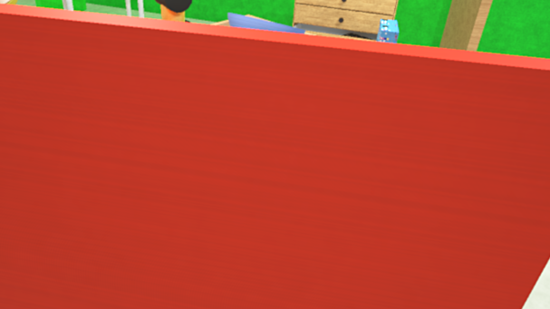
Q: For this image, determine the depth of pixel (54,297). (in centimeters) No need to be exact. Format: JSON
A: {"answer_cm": 44}
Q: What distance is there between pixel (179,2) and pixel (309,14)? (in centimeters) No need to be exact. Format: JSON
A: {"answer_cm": 128}
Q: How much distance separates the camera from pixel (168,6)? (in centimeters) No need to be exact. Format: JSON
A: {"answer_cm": 116}
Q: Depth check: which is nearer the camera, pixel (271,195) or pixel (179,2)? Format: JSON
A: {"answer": "pixel (271,195)"}
